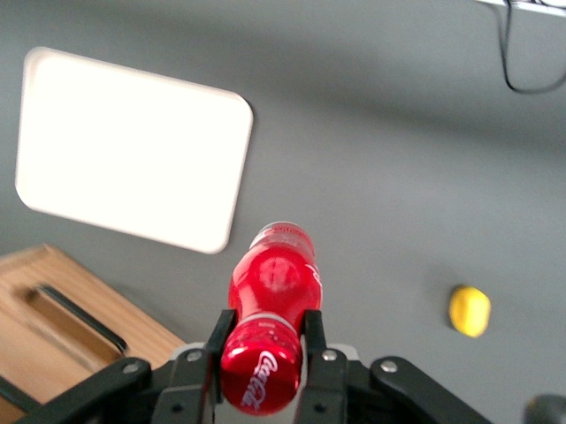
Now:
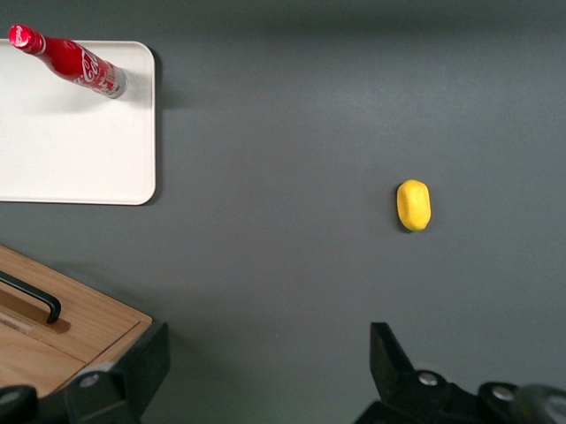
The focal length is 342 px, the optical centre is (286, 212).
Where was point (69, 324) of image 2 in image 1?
hidden
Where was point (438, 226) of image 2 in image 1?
[481, 332]
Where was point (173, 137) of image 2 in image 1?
[255, 194]
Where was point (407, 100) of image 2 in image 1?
[489, 212]
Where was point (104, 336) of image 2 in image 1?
hidden
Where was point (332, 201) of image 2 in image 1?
[390, 288]
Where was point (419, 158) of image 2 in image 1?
[483, 268]
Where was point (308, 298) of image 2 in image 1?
hidden
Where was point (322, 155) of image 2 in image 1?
[394, 244]
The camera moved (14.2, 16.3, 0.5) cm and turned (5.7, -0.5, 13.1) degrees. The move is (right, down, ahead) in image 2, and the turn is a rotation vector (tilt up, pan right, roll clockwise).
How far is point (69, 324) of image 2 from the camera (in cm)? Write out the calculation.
Match in image 1: hidden, so can't triangulate
Depth ≈ 47.0 cm
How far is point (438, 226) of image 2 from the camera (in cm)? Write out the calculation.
Match in image 1: (481, 332)
Lens distortion: small
Without the rotation = (481, 332) rotated by (-5.7, 0.5, -13.1) degrees = (519, 322)
Parallax in y = 322 - 226 = 96 px
Pixels from centre = 322 - 212 = 110 px
Depth = (focal length × move down - pixels from centre × move ahead) / parallax = (342 × 16.3 - 110 × 0.5) / 96 = (5574.6 - 55) / 96 = 5519.6 / 96 = 57.5 cm
